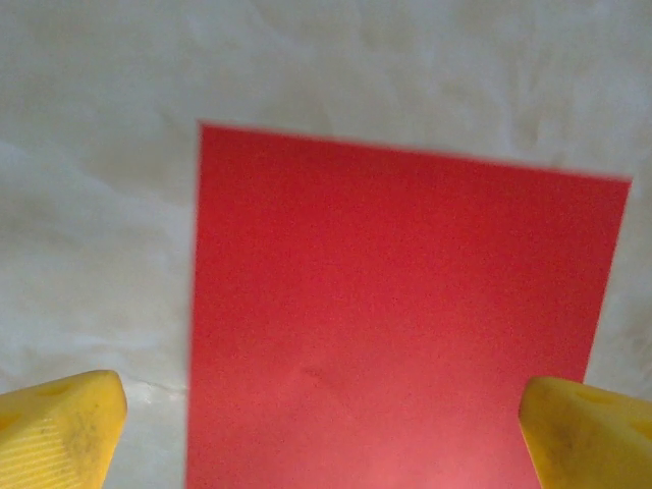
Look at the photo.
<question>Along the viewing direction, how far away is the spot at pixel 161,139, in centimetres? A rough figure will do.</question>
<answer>13</answer>
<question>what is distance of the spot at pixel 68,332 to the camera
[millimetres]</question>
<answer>135</answer>
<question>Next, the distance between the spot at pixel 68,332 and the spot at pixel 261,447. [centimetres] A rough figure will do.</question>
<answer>9</answer>
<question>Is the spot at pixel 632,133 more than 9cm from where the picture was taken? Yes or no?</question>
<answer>Yes</answer>
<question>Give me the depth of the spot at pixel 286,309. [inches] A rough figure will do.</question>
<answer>6</answer>
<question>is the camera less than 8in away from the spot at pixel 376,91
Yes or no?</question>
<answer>Yes</answer>
